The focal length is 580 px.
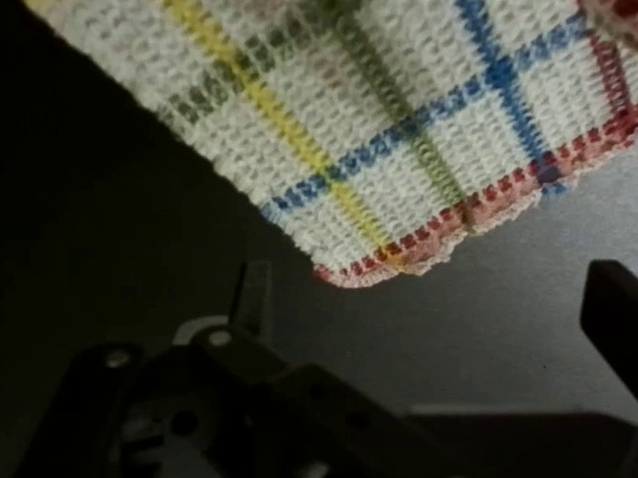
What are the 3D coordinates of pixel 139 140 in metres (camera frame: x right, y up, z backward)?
(-0.048, 0.027, -0.156)

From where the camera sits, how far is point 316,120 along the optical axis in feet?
0.520

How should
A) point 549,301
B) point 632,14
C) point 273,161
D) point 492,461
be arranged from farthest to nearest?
point 549,301 → point 273,161 → point 632,14 → point 492,461

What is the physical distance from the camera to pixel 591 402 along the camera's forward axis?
0.979 feet

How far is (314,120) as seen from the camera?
0.158 m

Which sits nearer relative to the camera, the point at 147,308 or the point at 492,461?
the point at 492,461

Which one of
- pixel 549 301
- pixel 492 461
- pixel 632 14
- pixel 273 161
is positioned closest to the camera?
pixel 492 461

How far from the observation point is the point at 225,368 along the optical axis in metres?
0.105

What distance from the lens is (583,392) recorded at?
290 mm

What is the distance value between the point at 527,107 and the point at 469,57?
1.05 inches

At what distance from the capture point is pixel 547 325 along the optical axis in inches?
9.75

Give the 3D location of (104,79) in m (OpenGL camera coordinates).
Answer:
(-0.053, 0.040, -0.143)

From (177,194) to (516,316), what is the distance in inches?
5.87

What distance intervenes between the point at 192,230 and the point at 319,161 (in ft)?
0.150

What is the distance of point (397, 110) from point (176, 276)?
0.089 metres

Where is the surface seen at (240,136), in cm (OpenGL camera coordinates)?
(-2.1, 2.8, -15.7)

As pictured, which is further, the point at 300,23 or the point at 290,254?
the point at 290,254

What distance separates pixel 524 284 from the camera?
8.93 inches

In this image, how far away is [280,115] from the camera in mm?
156

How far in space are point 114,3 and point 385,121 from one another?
0.246 ft

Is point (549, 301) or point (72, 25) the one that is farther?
point (549, 301)

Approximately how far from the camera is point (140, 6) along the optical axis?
131 mm

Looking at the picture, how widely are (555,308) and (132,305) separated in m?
0.167
